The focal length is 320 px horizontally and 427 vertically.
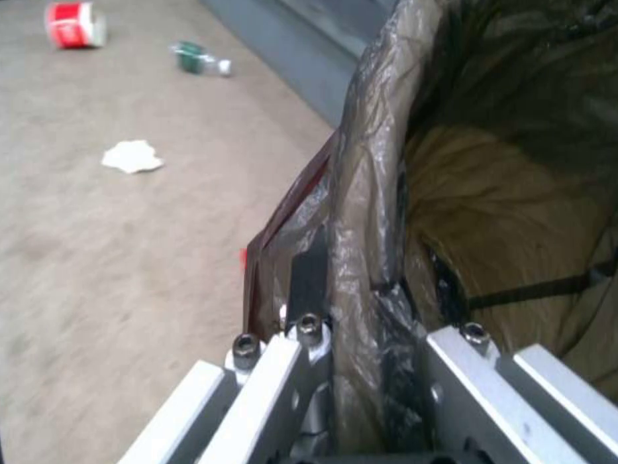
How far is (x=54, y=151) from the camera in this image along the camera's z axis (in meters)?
0.64

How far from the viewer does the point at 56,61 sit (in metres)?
0.83

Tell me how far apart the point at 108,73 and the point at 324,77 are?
556 millimetres

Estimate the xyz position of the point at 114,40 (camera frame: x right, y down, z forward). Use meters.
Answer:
(-0.564, -0.416, 0.937)

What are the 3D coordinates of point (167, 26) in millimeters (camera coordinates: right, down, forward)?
(-449, -489, 1033)

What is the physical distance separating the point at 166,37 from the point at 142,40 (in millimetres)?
70

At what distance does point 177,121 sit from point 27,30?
1.825 ft

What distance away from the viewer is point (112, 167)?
63.0cm

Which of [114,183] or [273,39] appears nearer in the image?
[114,183]

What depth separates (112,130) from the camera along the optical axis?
0.70 metres

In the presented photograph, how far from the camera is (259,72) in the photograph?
3.072 ft

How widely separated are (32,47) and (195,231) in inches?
27.97

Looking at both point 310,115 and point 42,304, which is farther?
point 310,115

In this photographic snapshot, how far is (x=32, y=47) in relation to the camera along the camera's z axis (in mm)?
858

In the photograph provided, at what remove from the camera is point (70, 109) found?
72.3cm

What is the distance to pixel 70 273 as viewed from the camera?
48.5 centimetres

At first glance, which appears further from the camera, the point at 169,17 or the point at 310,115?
the point at 169,17
